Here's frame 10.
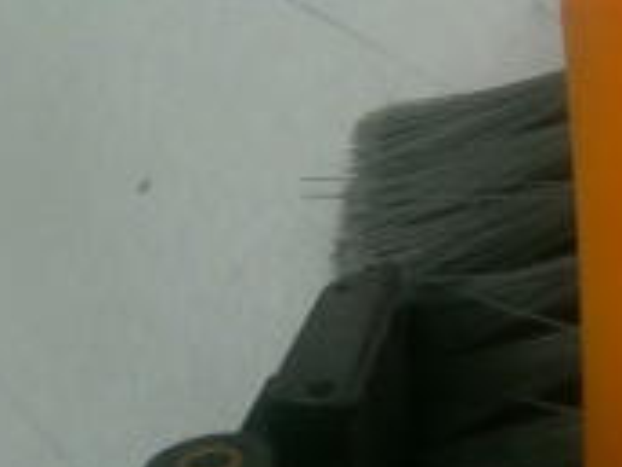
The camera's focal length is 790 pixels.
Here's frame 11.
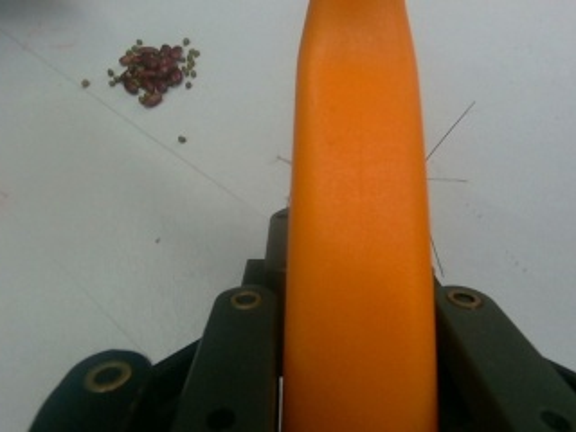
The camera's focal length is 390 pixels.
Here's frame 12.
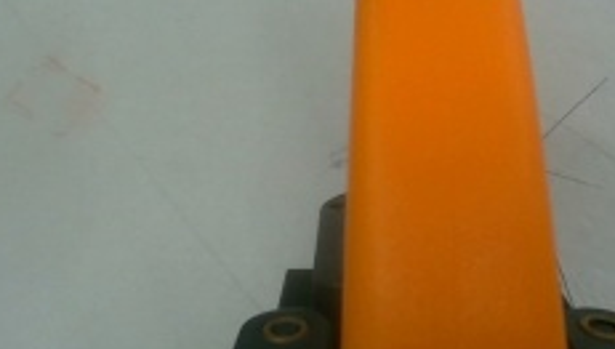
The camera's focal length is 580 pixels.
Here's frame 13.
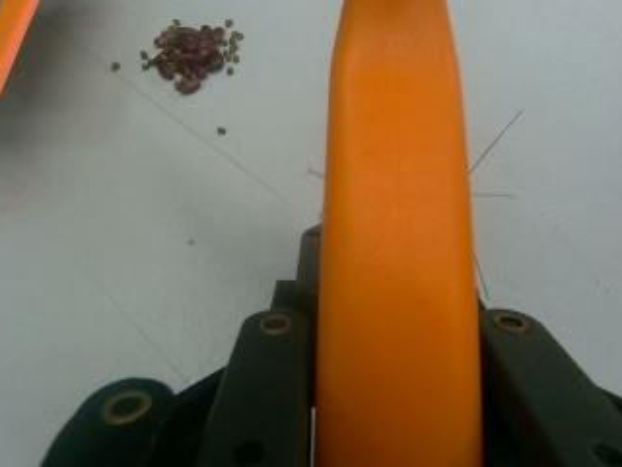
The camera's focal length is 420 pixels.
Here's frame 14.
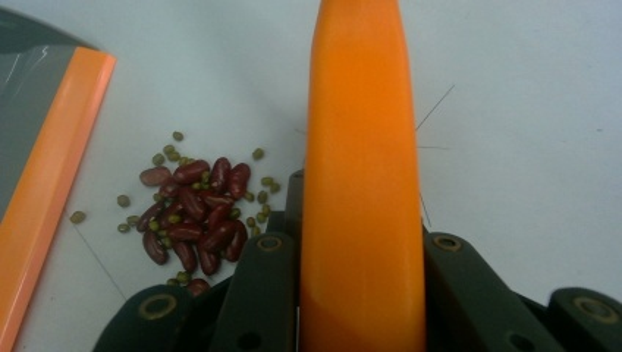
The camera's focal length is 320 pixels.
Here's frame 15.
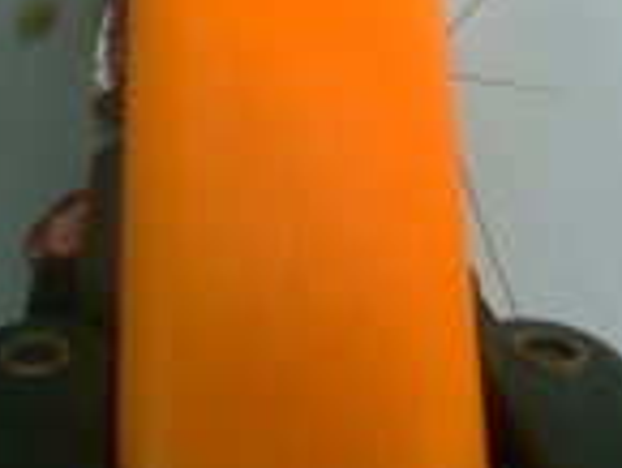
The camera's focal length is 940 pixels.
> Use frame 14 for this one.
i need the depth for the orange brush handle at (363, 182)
2.8 inches
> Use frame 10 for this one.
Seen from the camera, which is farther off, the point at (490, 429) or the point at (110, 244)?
the point at (110, 244)
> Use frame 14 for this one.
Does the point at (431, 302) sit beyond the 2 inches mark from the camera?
yep
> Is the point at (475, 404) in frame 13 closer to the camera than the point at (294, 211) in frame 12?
yep
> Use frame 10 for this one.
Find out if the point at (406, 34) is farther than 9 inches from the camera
nope
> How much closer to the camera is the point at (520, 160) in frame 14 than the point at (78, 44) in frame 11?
6.6 inches
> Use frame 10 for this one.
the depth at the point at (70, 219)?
6.7 inches
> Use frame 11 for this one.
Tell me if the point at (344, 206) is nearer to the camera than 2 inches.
nope
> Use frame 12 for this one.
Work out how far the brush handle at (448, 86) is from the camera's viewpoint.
3.1 inches
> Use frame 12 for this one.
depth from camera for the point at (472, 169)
2.9 inches
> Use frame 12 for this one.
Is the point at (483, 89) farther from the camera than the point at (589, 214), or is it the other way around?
the point at (589, 214)
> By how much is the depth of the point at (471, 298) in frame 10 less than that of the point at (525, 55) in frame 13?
5.9 inches
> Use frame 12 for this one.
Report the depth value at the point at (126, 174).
8.0 inches
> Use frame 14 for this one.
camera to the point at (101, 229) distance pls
5.2 inches
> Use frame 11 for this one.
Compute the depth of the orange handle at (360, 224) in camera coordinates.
2.8 inches
